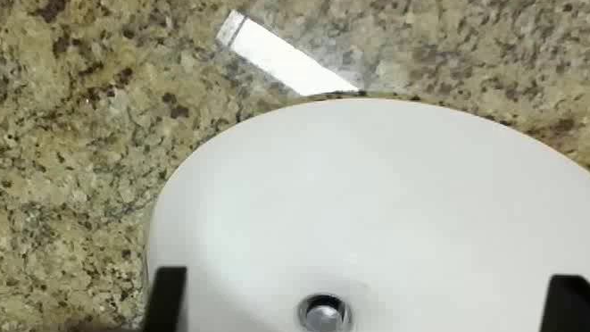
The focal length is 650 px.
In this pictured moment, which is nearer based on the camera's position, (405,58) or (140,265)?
(405,58)

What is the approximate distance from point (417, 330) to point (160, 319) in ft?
1.39

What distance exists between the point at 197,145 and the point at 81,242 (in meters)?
0.14

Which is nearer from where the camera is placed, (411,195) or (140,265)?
(411,195)

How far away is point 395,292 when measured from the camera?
505 mm

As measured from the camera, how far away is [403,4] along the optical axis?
0.40 m

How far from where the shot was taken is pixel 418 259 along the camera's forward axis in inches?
19.24

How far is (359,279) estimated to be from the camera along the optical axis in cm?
50.5

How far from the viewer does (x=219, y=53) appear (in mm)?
432

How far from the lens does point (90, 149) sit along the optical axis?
47.8 centimetres

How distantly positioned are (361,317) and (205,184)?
166mm

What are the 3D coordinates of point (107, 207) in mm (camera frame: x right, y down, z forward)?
(-146, 32, 499)

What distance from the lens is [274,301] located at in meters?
0.53

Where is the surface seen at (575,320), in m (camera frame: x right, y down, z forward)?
(0.062, 0.035, 0.149)

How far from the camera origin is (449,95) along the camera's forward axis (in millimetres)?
426

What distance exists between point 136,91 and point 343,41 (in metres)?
0.15

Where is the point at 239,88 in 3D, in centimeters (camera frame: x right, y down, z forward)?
(-3.7, -5.1, 44.2)

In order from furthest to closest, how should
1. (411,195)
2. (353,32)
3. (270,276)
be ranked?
(270,276) > (411,195) > (353,32)

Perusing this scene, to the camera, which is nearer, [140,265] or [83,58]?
[83,58]

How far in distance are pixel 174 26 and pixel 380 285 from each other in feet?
0.80

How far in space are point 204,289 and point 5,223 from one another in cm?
17.2

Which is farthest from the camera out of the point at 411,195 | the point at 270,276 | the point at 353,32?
the point at 270,276

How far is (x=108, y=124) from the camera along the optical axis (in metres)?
0.47
